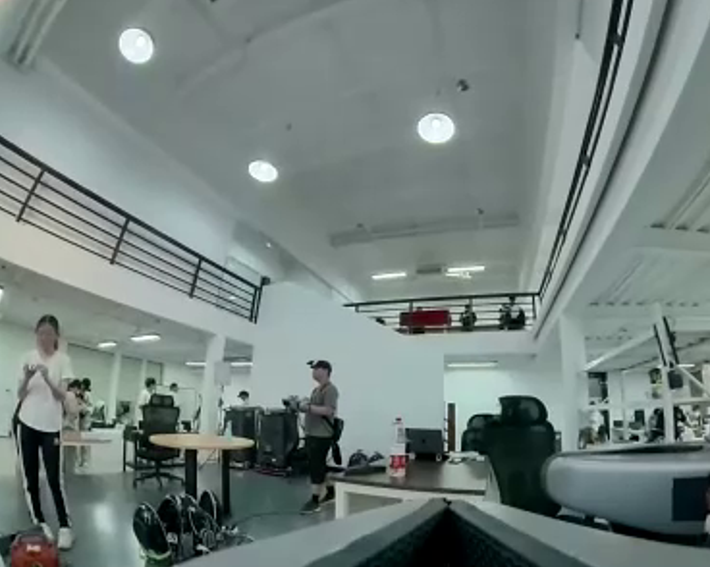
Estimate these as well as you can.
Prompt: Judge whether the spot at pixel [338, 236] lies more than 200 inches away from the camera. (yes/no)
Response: Yes.

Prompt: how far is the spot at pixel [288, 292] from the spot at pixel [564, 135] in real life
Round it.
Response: 547 centimetres.

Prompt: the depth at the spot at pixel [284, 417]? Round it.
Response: 437 centimetres.

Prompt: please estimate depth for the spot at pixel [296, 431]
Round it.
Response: 431 centimetres.

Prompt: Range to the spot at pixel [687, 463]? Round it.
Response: 5 centimetres.

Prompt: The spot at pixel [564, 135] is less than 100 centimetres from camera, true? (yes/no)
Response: No.

